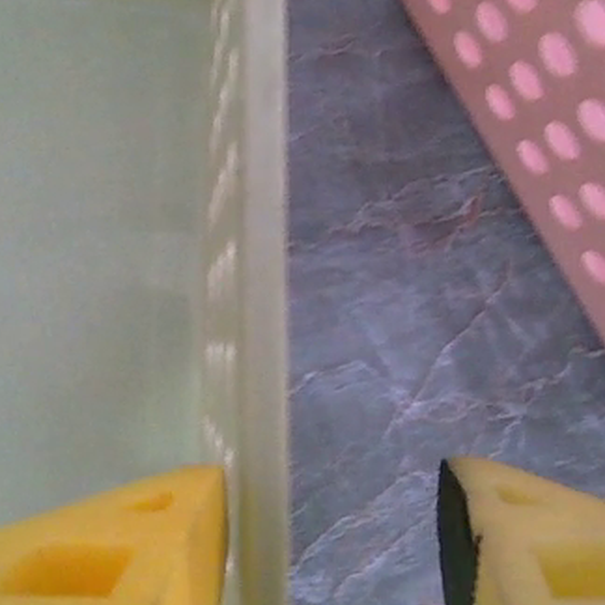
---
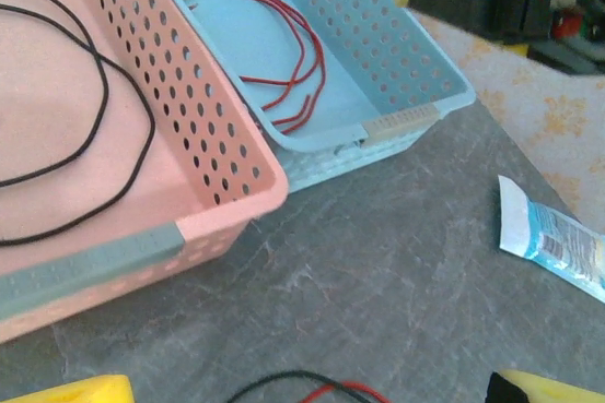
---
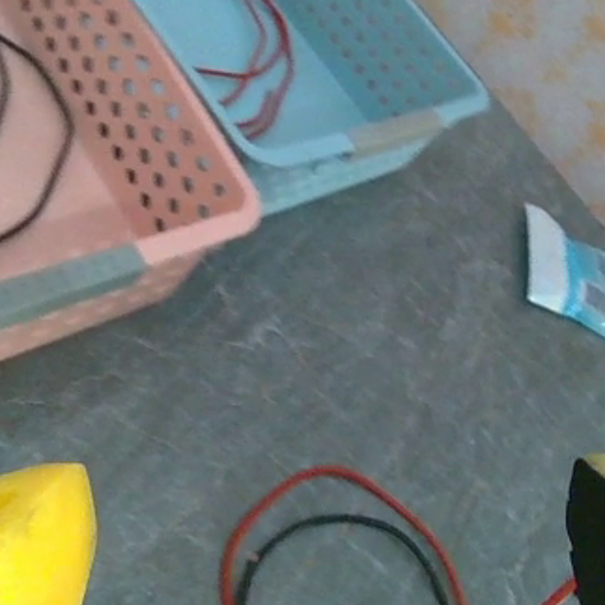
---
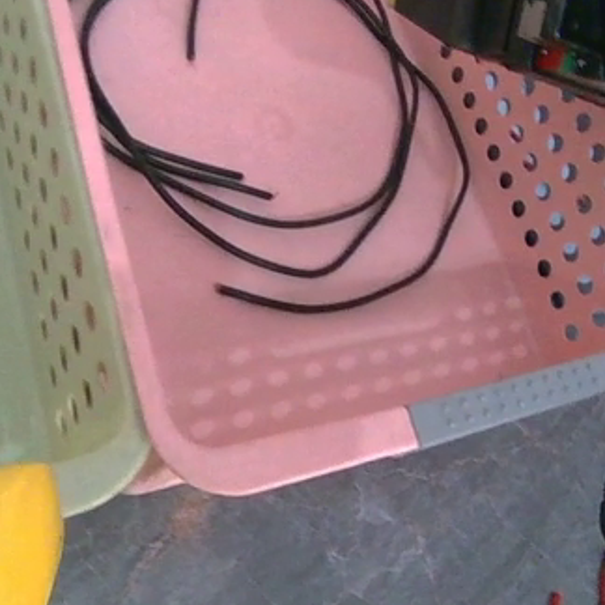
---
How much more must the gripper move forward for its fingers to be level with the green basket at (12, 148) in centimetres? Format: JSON {"answer_cm": 15.1}
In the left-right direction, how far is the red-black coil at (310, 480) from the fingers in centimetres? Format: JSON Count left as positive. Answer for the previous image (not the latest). {"left_cm": 0.8}
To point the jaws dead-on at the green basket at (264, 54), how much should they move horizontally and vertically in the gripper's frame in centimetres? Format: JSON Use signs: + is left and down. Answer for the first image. {"left_cm": 0.9, "down_cm": -5.0}
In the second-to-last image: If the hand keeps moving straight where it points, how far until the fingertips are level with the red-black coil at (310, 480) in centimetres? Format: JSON {"answer_cm": 18.4}
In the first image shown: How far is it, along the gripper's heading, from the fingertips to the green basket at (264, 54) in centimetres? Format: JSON {"answer_cm": 2.7}
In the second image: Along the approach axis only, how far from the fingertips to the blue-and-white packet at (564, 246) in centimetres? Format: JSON {"answer_cm": 29.8}
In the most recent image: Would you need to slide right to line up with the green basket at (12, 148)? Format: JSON {"answer": false}
